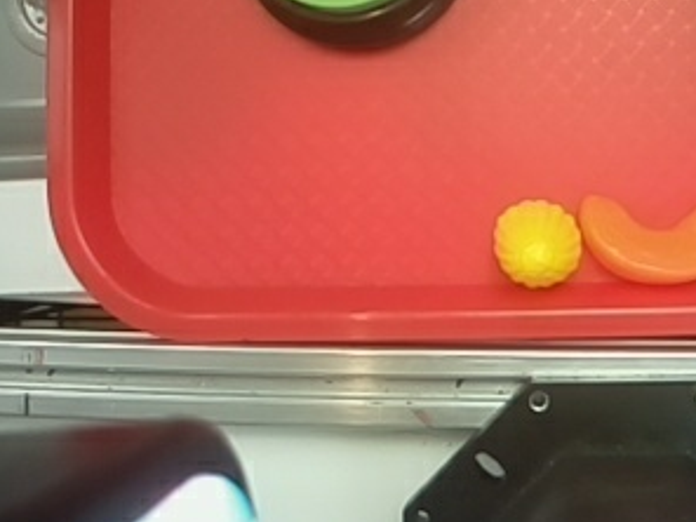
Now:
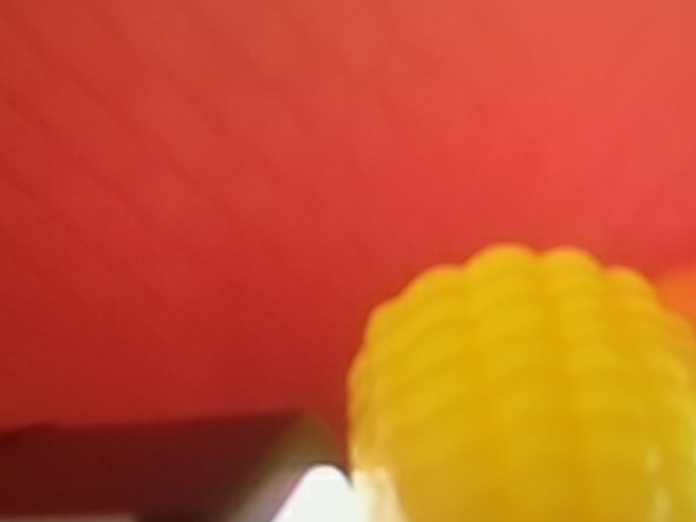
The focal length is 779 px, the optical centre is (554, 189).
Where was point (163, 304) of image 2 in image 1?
[412, 233]
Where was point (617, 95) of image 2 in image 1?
[567, 163]
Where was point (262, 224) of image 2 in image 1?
[447, 205]
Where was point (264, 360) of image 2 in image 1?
[445, 254]
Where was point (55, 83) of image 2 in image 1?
[383, 157]
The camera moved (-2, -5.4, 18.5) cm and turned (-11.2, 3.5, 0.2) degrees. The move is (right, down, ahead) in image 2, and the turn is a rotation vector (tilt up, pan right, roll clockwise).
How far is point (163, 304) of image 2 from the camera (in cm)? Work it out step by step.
In image 1: (412, 233)
Lens distortion: too large to triangulate
Depth by eye ≈ 9.7 cm
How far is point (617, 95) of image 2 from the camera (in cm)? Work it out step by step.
In image 1: (567, 163)
Lens distortion: small
Corrected for the turn = (567, 163) rotated by (11.2, -3.5, -0.2) degrees = (519, 7)
Disparity in x = 519 - 617 = -98 px
Pixels from centre = 519 - 554 = -35 px
Depth = (focal length * move right - pixels from centre * move ahead) / disparity = (779 * (-2) - (-35) * 18.5) / (-98) = (-1558 - (-647.5)) / (-98) = -910.5 / (-98) = 9.3 cm
